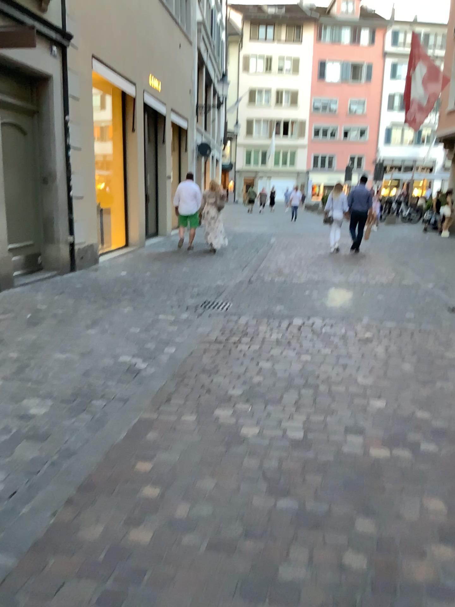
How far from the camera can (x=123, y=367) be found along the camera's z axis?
3.89m

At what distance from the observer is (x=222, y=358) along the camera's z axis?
4082 millimetres

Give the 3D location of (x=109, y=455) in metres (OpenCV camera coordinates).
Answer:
(-0.59, 0.79, 2.53)

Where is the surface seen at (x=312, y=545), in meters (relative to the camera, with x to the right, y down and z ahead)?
(0.31, 0.91, 1.84)

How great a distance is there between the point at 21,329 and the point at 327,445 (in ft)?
10.8

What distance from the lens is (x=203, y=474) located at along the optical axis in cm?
235

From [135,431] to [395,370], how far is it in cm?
195

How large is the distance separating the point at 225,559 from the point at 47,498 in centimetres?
83

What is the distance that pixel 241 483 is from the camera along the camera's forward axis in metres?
2.27

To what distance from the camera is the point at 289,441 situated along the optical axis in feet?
8.84

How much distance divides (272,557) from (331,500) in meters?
0.45

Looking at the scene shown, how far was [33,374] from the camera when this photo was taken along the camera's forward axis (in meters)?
3.70

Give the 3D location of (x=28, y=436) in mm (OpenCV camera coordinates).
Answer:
(-1065, 749, 2713)

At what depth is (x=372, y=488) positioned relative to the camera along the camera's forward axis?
227cm

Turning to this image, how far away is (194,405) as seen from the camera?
3.14 metres

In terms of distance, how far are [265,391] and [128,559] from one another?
1690mm

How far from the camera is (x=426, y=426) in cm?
279

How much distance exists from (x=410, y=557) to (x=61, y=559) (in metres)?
1.26
